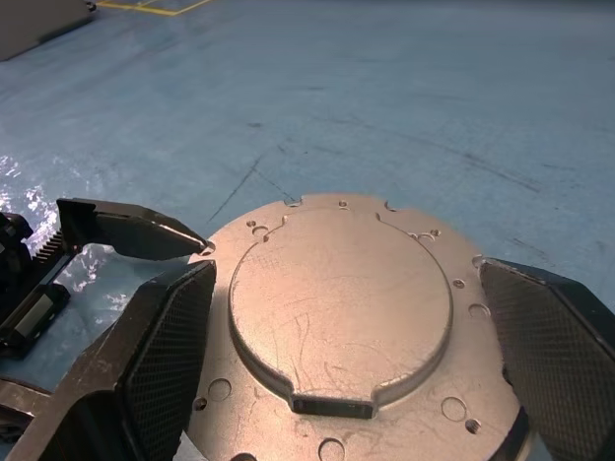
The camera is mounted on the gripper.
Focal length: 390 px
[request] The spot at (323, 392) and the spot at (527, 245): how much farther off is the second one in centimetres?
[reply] 9.2
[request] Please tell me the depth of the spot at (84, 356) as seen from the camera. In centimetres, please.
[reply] 6.1
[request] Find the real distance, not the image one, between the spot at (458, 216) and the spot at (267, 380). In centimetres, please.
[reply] 13.9
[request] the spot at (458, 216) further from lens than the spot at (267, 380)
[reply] yes
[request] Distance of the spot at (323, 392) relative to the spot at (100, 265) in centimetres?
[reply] 16.7
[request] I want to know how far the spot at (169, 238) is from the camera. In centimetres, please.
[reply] 16.7
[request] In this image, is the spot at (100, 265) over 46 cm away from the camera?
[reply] no
